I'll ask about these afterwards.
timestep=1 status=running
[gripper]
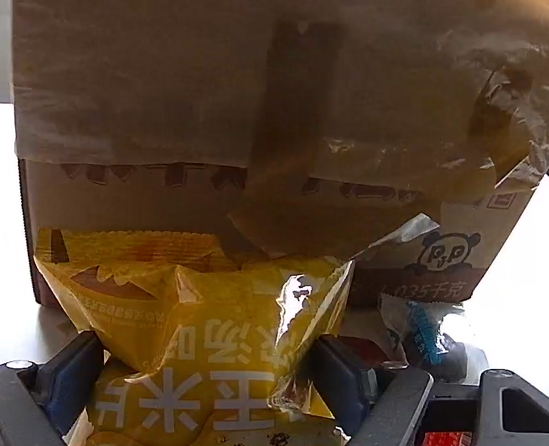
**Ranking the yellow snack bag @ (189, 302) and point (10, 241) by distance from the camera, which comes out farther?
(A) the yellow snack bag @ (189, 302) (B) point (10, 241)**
(B) point (10, 241)

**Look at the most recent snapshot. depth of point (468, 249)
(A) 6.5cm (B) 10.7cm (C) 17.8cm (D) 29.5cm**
(D) 29.5cm

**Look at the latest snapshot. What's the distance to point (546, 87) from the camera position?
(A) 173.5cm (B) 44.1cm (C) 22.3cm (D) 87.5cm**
(C) 22.3cm

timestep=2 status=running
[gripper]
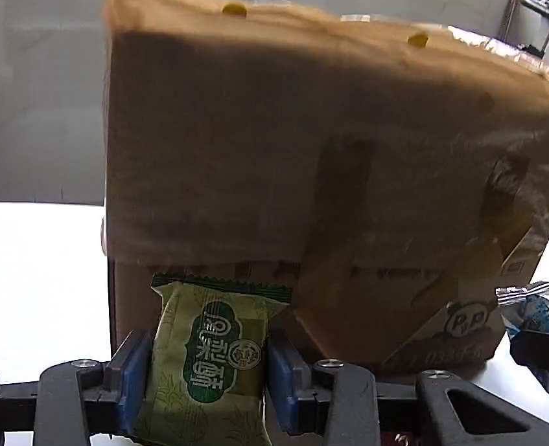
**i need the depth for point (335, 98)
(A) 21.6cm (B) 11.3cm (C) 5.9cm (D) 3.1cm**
(A) 21.6cm

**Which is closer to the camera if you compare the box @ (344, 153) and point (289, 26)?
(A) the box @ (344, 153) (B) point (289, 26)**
(B) point (289, 26)

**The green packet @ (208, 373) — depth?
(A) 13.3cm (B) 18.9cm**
(A) 13.3cm

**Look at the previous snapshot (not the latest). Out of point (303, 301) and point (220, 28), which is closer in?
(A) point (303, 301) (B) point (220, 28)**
(A) point (303, 301)

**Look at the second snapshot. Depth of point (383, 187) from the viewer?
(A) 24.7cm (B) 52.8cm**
(A) 24.7cm

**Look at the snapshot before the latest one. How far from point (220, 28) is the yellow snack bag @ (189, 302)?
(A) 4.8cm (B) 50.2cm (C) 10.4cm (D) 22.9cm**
(C) 10.4cm

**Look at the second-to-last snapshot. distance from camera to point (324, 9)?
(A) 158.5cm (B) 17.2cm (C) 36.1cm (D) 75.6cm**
(B) 17.2cm

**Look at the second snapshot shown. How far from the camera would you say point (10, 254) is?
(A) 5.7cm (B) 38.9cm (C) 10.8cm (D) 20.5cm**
(B) 38.9cm

